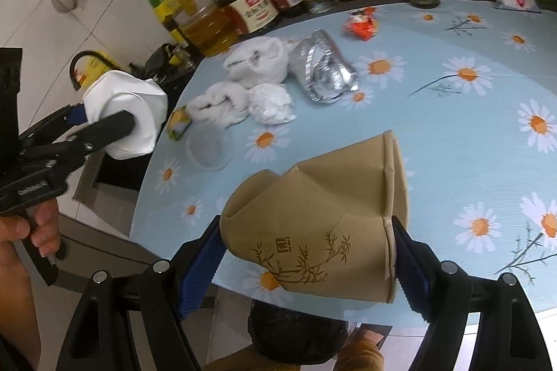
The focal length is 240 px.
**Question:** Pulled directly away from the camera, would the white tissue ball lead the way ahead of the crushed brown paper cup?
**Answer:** yes

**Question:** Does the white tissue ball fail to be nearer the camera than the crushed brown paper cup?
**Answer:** yes

